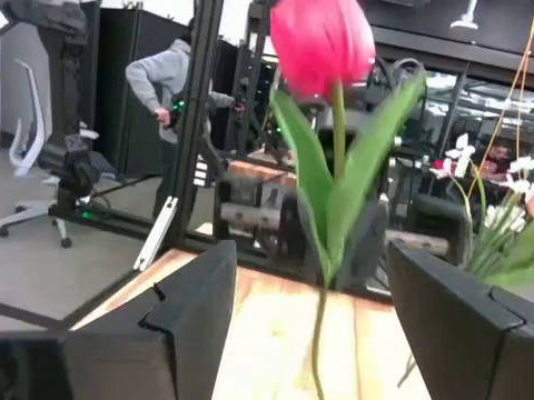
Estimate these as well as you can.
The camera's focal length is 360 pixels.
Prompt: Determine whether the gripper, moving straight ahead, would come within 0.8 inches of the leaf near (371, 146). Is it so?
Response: no

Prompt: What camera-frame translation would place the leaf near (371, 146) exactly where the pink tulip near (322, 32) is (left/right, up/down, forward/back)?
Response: left by 1.0 inches / up by 1.4 inches / back by 1.2 inches

